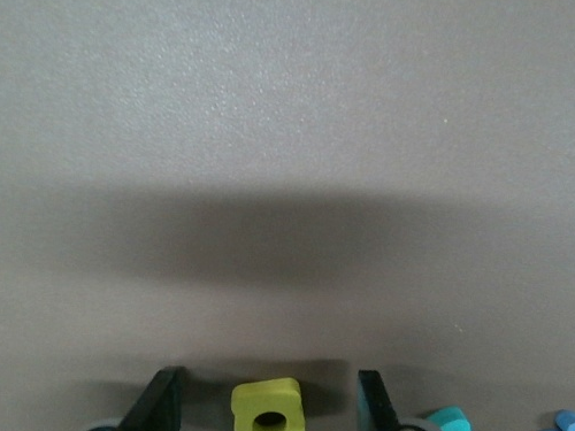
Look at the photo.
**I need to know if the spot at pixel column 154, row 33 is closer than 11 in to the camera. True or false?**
true

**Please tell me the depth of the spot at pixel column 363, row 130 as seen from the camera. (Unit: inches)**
5.8

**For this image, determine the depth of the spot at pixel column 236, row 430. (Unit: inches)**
6.0

